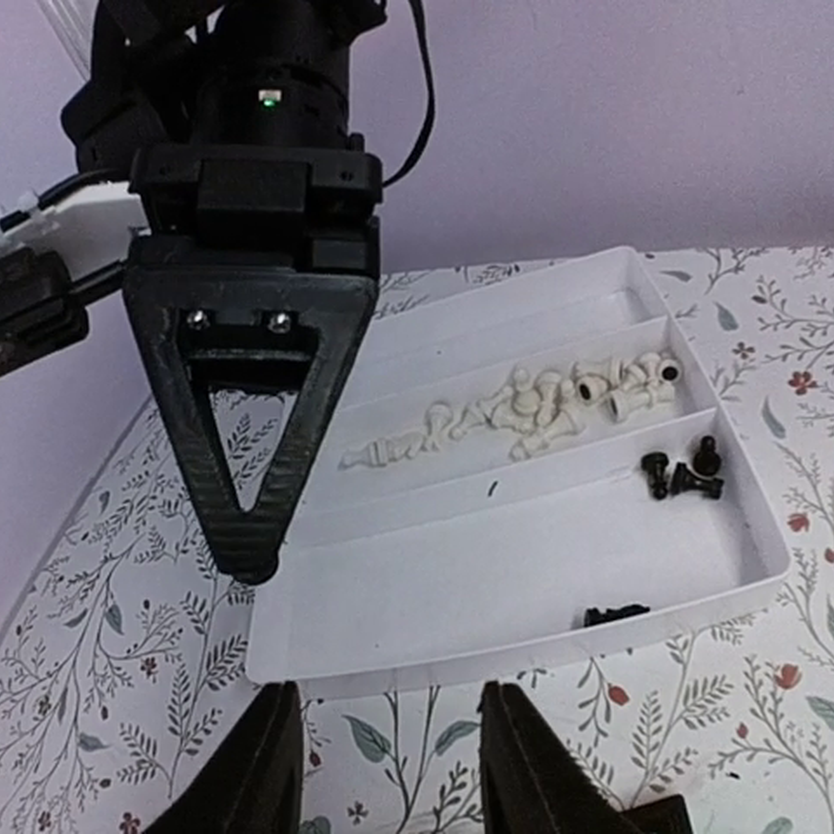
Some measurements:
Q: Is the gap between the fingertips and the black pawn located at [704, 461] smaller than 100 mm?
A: nope
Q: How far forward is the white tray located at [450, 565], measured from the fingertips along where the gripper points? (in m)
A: About 0.186 m, forward only.
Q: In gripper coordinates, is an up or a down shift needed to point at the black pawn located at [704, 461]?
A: In gripper coordinates, the vertical direction toward the black pawn located at [704, 461] is down.
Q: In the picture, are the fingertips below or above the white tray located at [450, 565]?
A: The fingertips appear below the white tray located at [450, 565] in the picture.
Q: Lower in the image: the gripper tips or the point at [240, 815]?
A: The point at [240, 815] is lower in the image.
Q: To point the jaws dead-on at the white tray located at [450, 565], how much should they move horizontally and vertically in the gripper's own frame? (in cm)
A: Move 3.2 cm to the right and 12.6 cm down.
